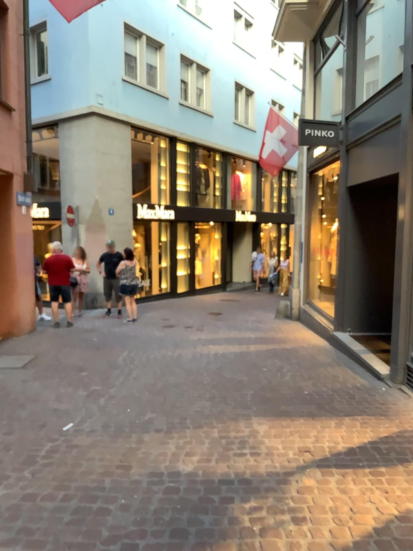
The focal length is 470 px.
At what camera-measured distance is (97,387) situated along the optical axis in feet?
16.0

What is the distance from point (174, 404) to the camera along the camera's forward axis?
171 inches

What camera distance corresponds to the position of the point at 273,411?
4.13 m

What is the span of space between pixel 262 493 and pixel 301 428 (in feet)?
3.67

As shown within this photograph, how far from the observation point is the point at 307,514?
241cm

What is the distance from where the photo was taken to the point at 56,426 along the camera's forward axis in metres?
3.73

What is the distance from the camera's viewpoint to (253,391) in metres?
4.76

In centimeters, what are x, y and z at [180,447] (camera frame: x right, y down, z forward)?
(-18, 127, 333)

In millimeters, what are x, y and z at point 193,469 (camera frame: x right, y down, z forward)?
(-77, 1275, 2973)

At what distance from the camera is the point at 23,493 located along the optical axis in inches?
104

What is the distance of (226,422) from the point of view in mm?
3873

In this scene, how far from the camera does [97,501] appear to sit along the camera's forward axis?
2.56 meters

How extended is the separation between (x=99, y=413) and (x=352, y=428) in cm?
213

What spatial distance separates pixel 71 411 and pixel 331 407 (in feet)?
7.64

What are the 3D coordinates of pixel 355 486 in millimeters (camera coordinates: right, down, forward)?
(869, 1262, 2709)
